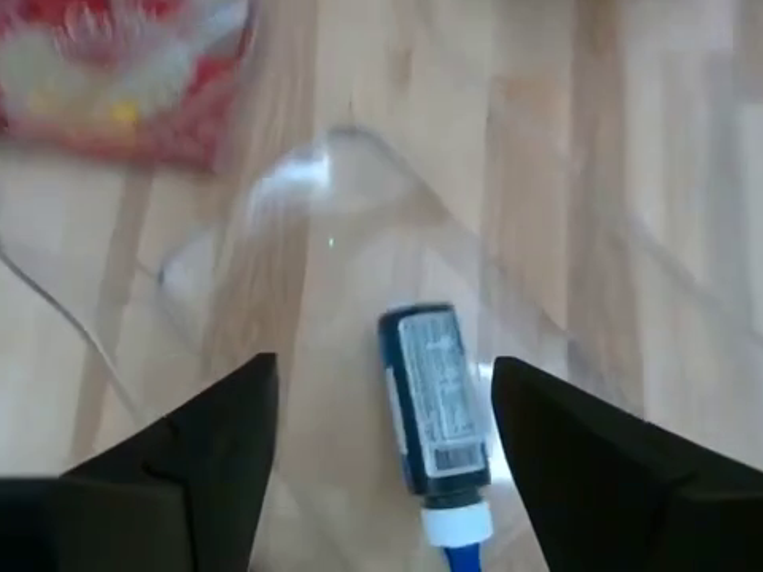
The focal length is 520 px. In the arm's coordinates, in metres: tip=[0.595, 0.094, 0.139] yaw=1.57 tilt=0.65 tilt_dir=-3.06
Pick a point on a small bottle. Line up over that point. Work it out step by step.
Small bottle: pixel (434, 404)
Where the gripper would land: (380, 414)
Gap right in the image: about 0.021 m
Gap up in the image: about 0.002 m
Image right, in the arm's axes = (cos(yaw), sin(yaw)) = (cos(1.57), sin(1.57)) = (0.001, 1.000)
Image up, in the arm's axes = (-sin(yaw), cos(yaw)) = (-1.000, 0.001)
Move = gap right * image right + gap up * image up = 0.021 * (0.001, 1.000) + 0.002 * (-1.000, 0.001) = (-0.002, 0.021) m
Goal = tip + move = (0.595, 0.094) + (-0.002, 0.021) = (0.593, 0.115) m
Length of the move = sqrt((-0.002)^2 + 0.021^2) = 0.021 m
Lined up before the move (within 0.02 m)? 0.021 >= 0.02, so no
